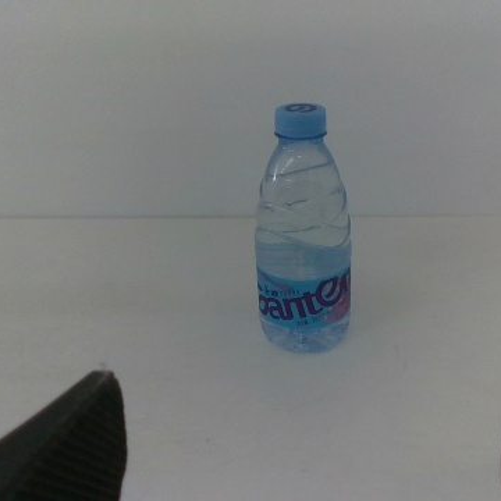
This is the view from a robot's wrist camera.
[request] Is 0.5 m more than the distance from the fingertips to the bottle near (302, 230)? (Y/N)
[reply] Y
